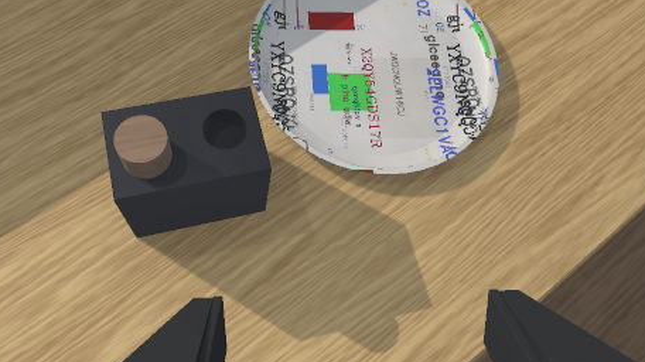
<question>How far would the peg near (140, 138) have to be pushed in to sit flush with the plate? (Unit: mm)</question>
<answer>18</answer>
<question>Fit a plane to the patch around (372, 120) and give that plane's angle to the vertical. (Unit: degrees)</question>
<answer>90</answer>
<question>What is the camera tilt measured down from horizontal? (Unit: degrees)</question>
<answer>68</answer>
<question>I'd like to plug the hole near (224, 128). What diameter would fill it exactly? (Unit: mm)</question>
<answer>21</answer>
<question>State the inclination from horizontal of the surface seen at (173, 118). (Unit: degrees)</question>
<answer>0</answer>
